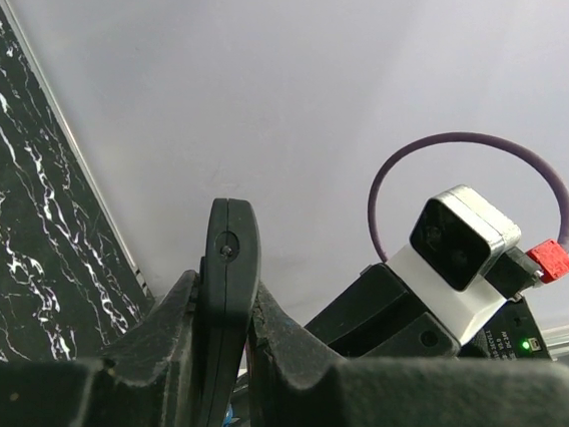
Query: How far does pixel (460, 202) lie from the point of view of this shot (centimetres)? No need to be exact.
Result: 23 centimetres
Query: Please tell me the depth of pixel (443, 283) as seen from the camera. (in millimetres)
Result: 242 millimetres
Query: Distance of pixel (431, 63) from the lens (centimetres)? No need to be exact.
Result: 70 centimetres
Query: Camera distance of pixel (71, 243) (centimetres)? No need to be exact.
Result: 61 centimetres
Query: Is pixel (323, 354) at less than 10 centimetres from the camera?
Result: Yep
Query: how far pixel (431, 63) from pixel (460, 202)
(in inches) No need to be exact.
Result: 21 inches
